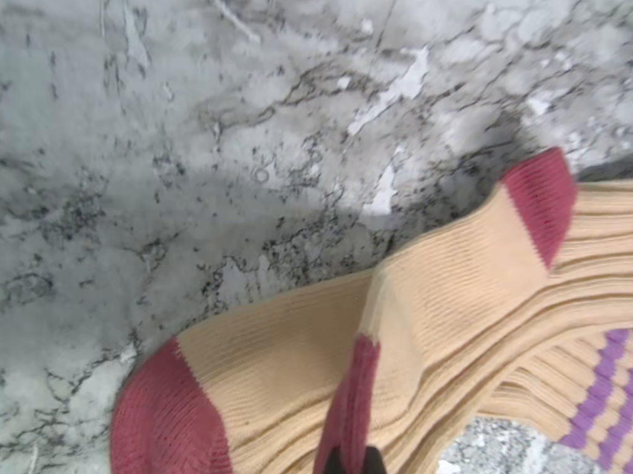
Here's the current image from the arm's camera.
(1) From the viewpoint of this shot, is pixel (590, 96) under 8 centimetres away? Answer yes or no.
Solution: no
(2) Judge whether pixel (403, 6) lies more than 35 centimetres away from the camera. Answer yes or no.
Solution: no
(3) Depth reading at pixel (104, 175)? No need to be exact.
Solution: approximately 14 centimetres
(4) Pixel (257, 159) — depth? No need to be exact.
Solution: approximately 15 centimetres
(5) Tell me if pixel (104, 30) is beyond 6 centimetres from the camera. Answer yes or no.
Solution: yes
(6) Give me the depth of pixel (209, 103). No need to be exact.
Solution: approximately 15 centimetres
